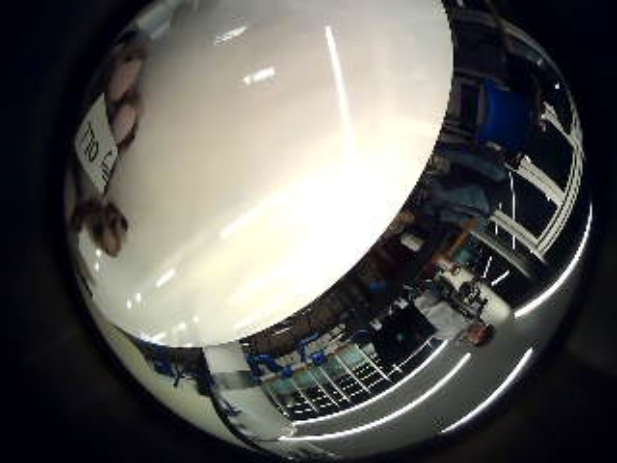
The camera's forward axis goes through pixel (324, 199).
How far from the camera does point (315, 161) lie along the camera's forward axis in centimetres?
10.3

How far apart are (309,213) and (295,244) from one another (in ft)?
0.12

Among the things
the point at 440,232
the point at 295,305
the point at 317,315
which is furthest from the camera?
the point at 317,315

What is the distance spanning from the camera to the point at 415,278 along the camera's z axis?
0.71 metres

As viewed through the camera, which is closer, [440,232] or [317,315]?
[440,232]

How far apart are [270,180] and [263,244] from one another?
0.185 feet

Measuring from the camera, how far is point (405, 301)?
65.3cm

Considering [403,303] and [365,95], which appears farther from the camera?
[403,303]

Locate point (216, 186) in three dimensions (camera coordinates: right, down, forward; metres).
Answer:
(-0.065, -0.007, 0.073)

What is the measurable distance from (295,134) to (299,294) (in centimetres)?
20.8

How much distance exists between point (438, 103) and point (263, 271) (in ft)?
1.06

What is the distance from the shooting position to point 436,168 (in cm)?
181.7

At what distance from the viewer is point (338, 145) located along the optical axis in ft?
0.35

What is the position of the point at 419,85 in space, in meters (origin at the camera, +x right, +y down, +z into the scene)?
(0.111, -0.132, 0.121)

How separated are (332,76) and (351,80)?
1.7cm

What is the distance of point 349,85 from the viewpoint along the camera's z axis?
8.7 centimetres

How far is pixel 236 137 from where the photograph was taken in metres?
0.07

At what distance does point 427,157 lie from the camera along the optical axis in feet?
0.66

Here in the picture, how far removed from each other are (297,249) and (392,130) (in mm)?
154

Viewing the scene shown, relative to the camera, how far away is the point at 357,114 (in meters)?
0.10

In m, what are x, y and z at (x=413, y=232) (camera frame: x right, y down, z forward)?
(0.818, 0.328, 1.188)

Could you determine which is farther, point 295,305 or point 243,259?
point 295,305

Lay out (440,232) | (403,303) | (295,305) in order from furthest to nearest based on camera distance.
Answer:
(440,232)
(403,303)
(295,305)
